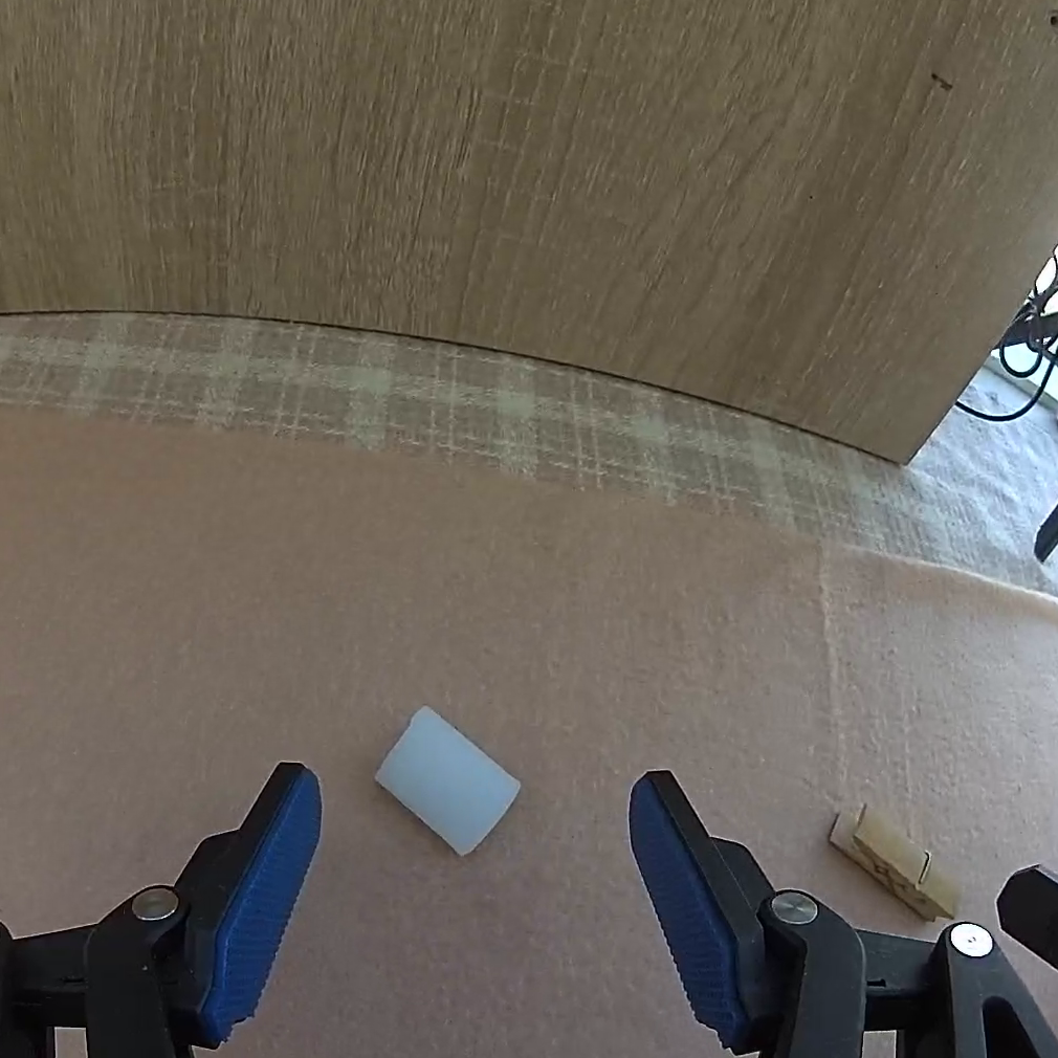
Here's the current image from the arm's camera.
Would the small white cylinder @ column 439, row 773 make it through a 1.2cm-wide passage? No.
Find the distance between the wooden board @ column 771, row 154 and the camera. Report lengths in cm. Roughly 13.0cm.
